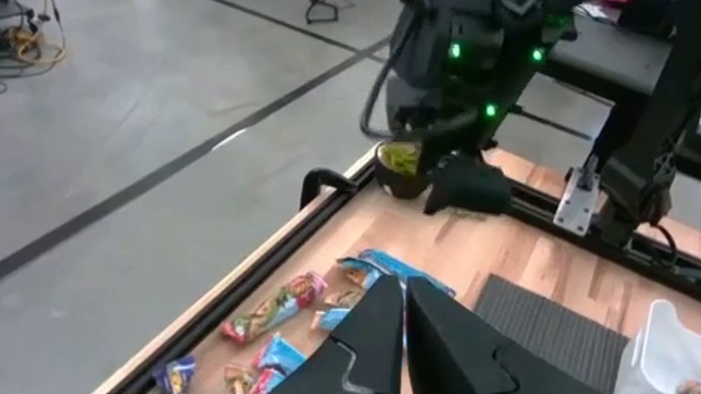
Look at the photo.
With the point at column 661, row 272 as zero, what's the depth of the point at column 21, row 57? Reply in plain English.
The point at column 21, row 57 is farther by 2.01 m.
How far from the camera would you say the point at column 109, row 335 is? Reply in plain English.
It's about 1.43 m away.
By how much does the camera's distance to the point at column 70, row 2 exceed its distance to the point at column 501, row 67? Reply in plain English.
Roughly 2.95 m.
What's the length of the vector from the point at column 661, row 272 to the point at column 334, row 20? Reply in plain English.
~3.35 m
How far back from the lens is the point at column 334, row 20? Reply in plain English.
Approximately 3.66 m.
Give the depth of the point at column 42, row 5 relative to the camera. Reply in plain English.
It's 3.16 m away.
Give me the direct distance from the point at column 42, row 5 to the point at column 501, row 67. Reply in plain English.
I'd say 3.66 m.
